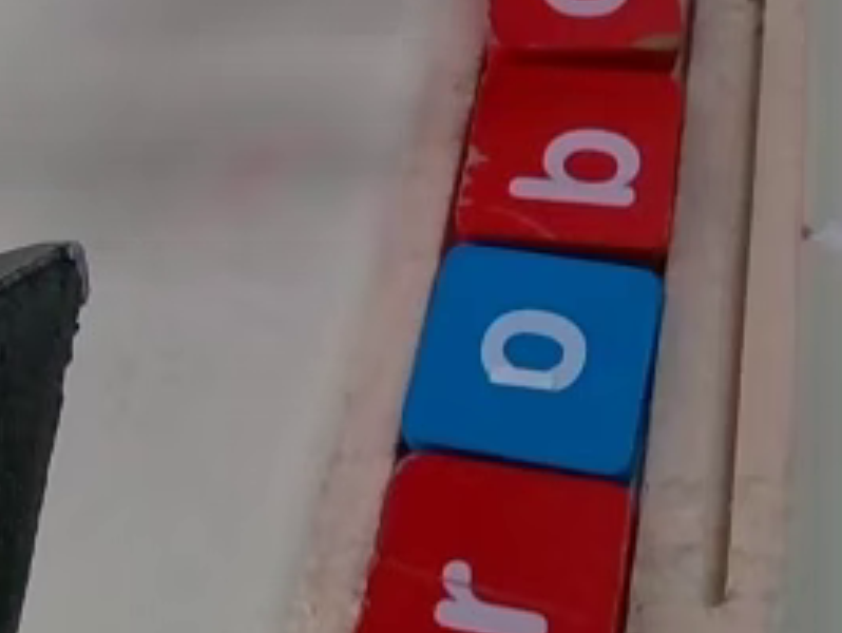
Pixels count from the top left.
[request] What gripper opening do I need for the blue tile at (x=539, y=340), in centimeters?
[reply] 3.1 centimeters
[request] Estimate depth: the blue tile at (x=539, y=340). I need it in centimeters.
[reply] 17.0 centimeters
